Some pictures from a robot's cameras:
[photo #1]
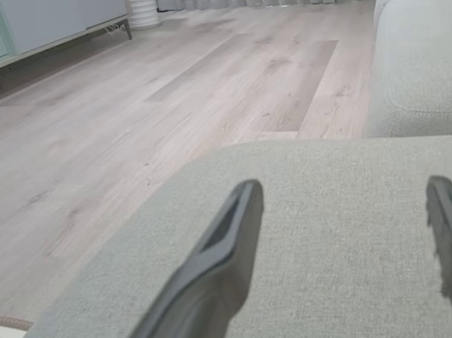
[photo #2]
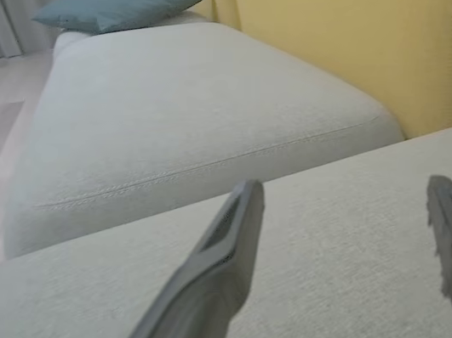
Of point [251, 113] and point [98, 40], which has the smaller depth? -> Point [251, 113], by the look of it.
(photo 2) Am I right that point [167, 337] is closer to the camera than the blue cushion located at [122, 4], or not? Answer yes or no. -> Yes
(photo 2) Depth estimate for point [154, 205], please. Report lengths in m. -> That's 0.55 m.
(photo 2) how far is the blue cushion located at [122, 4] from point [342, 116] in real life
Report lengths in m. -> Around 1.19 m, point to point.
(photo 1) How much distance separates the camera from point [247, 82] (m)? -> Depth: 1.90 m.
